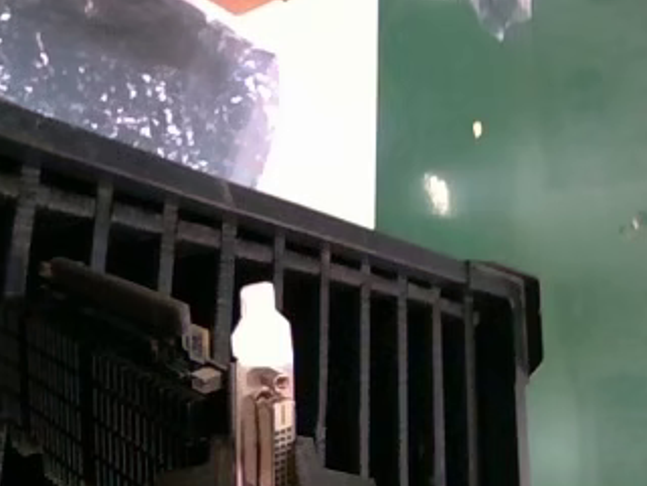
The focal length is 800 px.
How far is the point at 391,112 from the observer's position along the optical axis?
217.8cm

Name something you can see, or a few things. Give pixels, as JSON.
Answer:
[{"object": "dark board", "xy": [104, 387]}]

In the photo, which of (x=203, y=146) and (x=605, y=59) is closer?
(x=203, y=146)

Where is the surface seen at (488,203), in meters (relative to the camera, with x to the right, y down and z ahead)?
(0.500, -0.127, 2.528)

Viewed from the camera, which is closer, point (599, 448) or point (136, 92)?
point (136, 92)

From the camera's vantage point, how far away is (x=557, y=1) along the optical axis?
3.166 meters

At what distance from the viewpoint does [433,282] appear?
0.541 m

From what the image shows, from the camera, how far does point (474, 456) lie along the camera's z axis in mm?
559

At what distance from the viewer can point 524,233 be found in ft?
8.856

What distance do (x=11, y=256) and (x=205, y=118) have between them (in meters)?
0.257

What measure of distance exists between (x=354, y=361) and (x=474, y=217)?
2.016 metres

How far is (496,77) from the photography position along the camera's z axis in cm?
269.0

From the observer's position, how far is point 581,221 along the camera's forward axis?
3.056m

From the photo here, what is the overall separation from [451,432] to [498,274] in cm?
11.0

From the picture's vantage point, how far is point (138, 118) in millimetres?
504

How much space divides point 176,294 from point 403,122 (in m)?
1.849

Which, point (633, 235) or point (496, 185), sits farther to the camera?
point (633, 235)

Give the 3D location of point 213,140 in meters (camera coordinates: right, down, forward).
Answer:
(-0.078, -0.072, 0.551)
